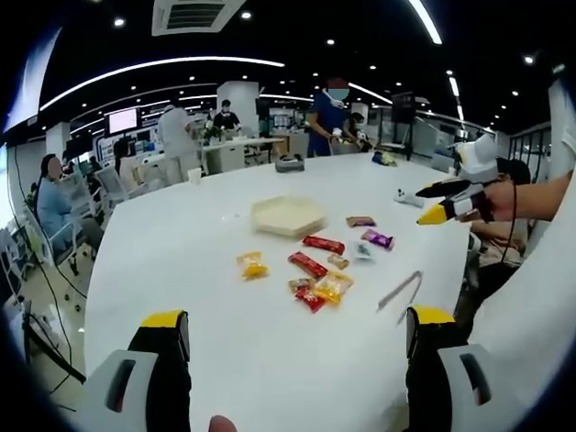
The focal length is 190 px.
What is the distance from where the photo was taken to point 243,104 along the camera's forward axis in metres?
5.115

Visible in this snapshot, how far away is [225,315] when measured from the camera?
26.9 cm

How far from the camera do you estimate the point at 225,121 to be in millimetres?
3707

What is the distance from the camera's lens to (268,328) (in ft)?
0.825

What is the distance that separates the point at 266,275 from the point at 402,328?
0.262 meters

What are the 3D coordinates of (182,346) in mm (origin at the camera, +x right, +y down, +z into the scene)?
(-52, 63, 68)

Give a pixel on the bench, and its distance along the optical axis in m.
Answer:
(271, 362), 0.201 m

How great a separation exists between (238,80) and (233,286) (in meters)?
6.337

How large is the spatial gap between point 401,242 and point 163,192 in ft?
3.394

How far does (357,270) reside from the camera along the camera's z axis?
0.364m

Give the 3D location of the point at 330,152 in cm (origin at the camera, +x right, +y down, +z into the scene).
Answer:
(39.3, -58.9, 170.7)

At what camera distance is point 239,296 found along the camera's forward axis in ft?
1.009

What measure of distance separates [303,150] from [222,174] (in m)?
3.978

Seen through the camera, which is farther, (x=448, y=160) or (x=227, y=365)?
(x=448, y=160)

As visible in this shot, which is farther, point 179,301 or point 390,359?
point 179,301

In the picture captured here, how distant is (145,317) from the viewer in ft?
0.779

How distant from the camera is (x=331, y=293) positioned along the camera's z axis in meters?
0.293

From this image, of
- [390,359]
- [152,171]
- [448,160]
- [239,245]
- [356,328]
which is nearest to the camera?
[390,359]
